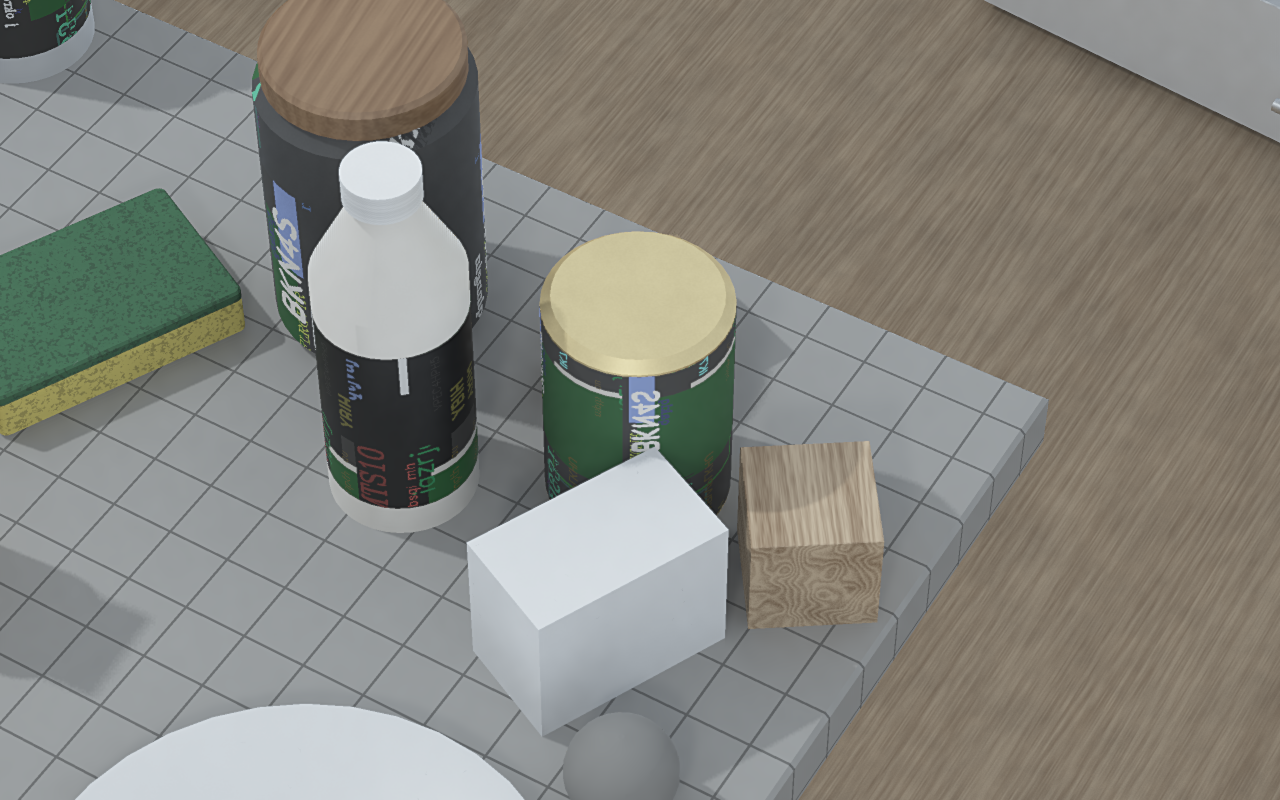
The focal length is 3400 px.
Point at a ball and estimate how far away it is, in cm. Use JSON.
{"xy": [621, 760], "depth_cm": 121.8}
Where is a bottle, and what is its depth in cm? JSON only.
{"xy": [394, 349], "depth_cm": 126.0}
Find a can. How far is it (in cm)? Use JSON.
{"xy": [638, 361], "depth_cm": 125.3}
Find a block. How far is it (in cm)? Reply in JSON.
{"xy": [598, 590], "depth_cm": 123.8}
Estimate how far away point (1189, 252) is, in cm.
264.9
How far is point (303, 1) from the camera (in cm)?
133.1
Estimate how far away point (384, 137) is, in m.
1.298
